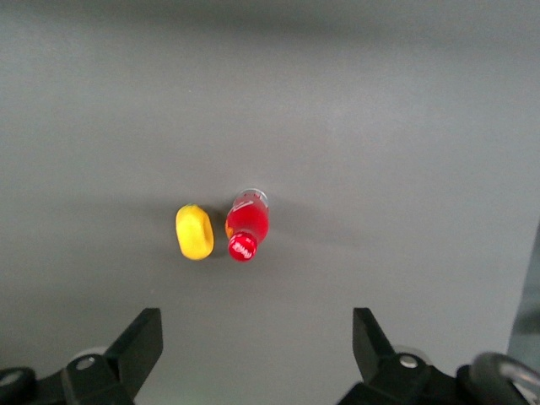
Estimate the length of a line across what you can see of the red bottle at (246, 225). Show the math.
Physical size ≈ 5.0 cm
Edges: (225, 225), (268, 225)
Size in the image = 268 − 225 = 43 px
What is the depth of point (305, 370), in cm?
55.7
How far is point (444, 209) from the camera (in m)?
0.499
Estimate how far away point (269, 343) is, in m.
0.542
